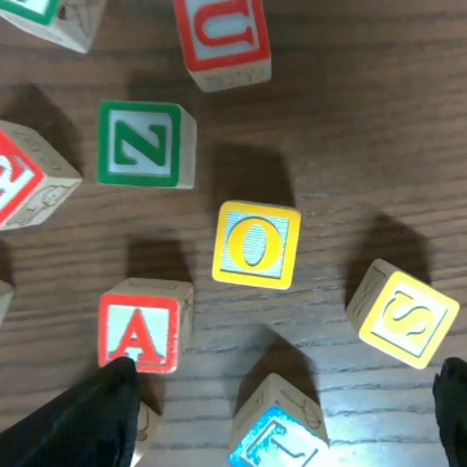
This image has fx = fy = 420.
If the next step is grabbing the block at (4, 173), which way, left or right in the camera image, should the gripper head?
Left.

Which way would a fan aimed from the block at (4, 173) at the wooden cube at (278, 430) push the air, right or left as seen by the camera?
Right.

